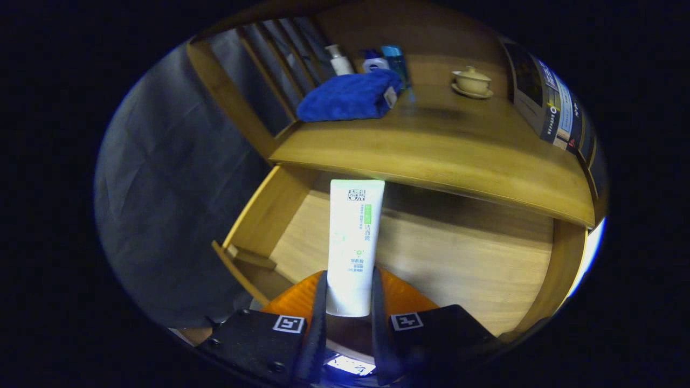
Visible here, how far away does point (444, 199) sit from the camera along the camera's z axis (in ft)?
0.86

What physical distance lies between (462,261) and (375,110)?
0.926 ft

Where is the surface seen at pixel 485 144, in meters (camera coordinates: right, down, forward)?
(0.178, -0.085, 0.168)

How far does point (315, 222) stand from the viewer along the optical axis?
0.32m

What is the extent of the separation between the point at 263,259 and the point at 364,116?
0.33 m

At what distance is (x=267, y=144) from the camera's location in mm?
273

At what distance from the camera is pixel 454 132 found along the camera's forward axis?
0.642 feet

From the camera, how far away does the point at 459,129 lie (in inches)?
7.74

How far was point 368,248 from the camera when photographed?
0.12 m

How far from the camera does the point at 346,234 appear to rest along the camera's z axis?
0.12 metres

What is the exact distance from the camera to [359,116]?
0.25m

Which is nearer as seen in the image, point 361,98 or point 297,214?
point 361,98

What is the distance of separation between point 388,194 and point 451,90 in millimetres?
326

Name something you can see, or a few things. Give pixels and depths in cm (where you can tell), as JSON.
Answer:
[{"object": "saucer", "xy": [471, 95], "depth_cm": 22.7}, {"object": "wooden countertop", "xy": [442, 145], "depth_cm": 18.9}, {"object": "printed box", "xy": [550, 102]}, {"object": "white pump bottle", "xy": [339, 59]}, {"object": "folded blue towel", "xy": [347, 97], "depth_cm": 24.2}, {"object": "open wooden drawer", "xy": [431, 253], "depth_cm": 22.4}]

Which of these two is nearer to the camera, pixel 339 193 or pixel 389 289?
pixel 389 289

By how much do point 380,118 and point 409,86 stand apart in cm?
19.6

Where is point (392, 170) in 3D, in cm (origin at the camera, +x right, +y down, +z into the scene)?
(4.8, -3.9, 18.9)
